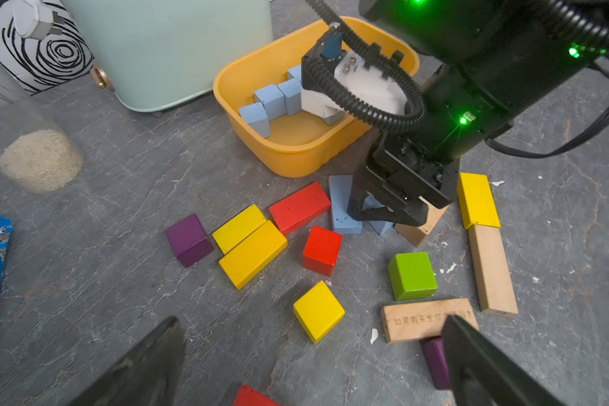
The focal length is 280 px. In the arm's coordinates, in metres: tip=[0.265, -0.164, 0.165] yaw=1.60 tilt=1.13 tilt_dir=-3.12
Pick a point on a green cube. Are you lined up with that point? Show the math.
Green cube: pixel (412, 276)
Spot straight below the gripper: (306, 362)
Gap right in the picture ≈ 0.088 m
Gap up in the picture ≈ 0.054 m
Picture right, in the arm's axes = (cos(yaw), sin(yaw)) = (cos(1.60), sin(1.60)) = (-0.029, 1.000)
Picture up, in the arm's axes = (-sin(yaw), cos(yaw)) = (-1.000, -0.029)
Move = gap right · picture right + gap up · picture up = 0.088 · (-0.029, 1.000) + 0.054 · (-1.000, -0.029) = (-0.057, 0.086) m
New position = tip + move = (0.265, -0.164) + (-0.057, 0.086) = (0.208, -0.078) m
Distance to move = √((-0.057)² + 0.086²) = 0.103 m
Lined up (within 0.02 m)? 0.103 ≥ 0.02, so no
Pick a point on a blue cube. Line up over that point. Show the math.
Blue cube: pixel (269, 95)
Spot straight below the gripper: (306, 362)
Gap right in the picture ≈ -0.052 m
Gap up in the picture ≈ 0.265 m
Picture right, in the arm's axes = (cos(yaw), sin(yaw)) = (cos(1.60), sin(1.60)) = (-0.029, 1.000)
Picture up, in the arm's axes = (-sin(yaw), cos(yaw)) = (-1.000, -0.029)
Move = gap right · picture right + gap up · picture up = -0.052 · (-0.029, 1.000) + 0.265 · (-1.000, -0.029) = (-0.263, -0.060) m
New position = tip + move = (0.265, -0.164) + (-0.263, -0.060) = (0.002, -0.224) m
Distance to move = √((-0.263)² + (-0.060)²) = 0.270 m
Lined up already (within 0.02 m)? 0.270 ≥ 0.02, so no
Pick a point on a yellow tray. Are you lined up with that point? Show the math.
Yellow tray: pixel (291, 160)
Spot straight below the gripper: (306, 362)
Gap right in the picture ≈ -0.018 m
Gap up in the picture ≈ 0.155 m
Picture right, in the arm's axes = (cos(yaw), sin(yaw)) = (cos(1.60), sin(1.60)) = (-0.029, 1.000)
Picture up, in the arm's axes = (-sin(yaw), cos(yaw)) = (-1.000, -0.029)
Move = gap right · picture right + gap up · picture up = -0.018 · (-0.029, 1.000) + 0.155 · (-1.000, -0.029) = (-0.154, -0.022) m
New position = tip + move = (0.265, -0.164) + (-0.154, -0.022) = (0.111, -0.186) m
Distance to move = √((-0.154)² + (-0.022)²) = 0.156 m
Lined up (within 0.02 m)? 0.156 ≥ 0.02, so no
